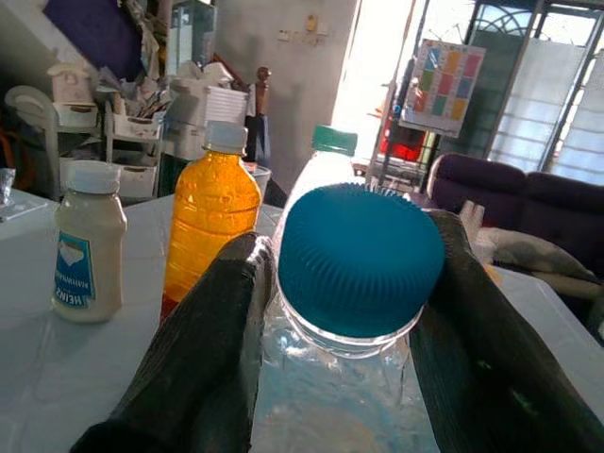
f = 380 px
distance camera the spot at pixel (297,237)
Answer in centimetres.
around 7.2 cm
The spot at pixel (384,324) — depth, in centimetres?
around 6.9 cm
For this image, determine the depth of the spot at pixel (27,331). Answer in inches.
around 12.2 in
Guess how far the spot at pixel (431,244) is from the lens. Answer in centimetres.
around 7.1 cm
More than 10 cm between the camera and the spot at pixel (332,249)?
nope
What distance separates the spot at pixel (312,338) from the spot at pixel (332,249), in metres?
around 0.020 m
